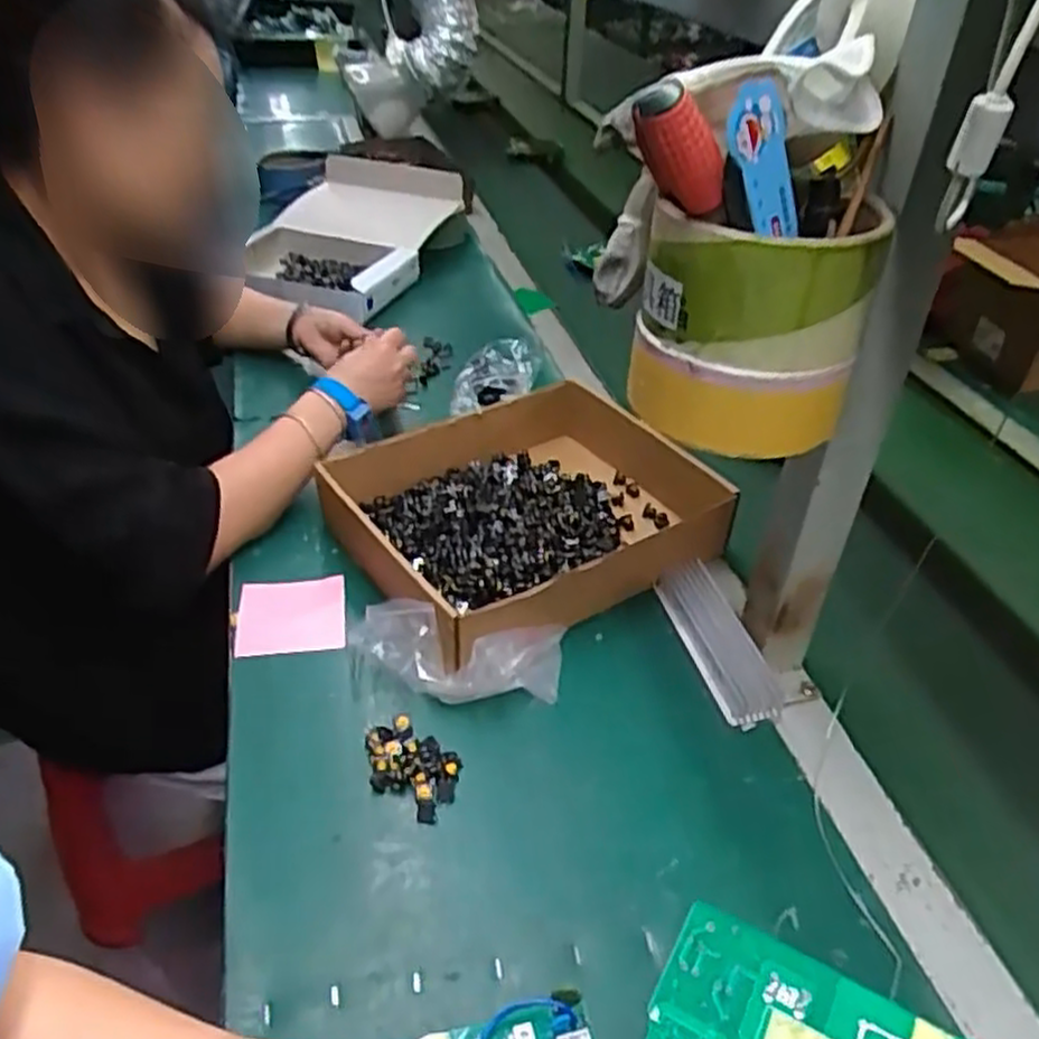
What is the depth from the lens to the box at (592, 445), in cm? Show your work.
Edges: (371, 583), (699, 460)
True span parallel to the image plane ≈ 31.7 cm
Span in pixels = √((699 - 371)² + (583 - 460)²) = 350 px
Focal length ≈ 840 px
Depth = focal length · true span / span in pixels = 840 · 31.7 / 350 = 76.1 cm
